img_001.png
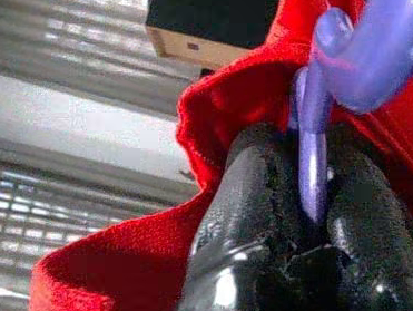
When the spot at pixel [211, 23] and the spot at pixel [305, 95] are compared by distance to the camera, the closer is the spot at pixel [305, 95].
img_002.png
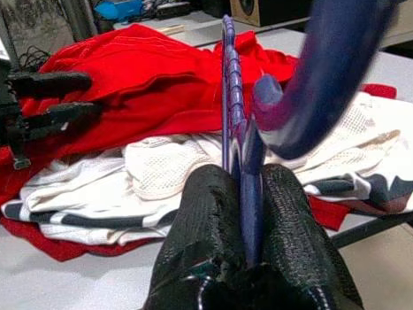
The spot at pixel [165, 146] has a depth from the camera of 32.5 cm.
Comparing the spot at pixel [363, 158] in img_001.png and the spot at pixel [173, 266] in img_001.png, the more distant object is the spot at pixel [173, 266] in img_001.png.
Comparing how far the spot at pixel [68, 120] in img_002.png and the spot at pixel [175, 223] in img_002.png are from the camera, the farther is the spot at pixel [68, 120] in img_002.png.
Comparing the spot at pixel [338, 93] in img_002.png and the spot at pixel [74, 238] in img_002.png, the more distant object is the spot at pixel [74, 238] in img_002.png.
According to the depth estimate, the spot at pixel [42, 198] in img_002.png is 30.6 cm from the camera.
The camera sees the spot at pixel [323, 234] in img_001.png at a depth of 6.5 cm.
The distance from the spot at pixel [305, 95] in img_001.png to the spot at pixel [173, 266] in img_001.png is 4.6 cm.
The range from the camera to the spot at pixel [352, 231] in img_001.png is 6.1 cm.
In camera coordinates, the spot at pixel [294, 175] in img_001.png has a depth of 7.0 cm.
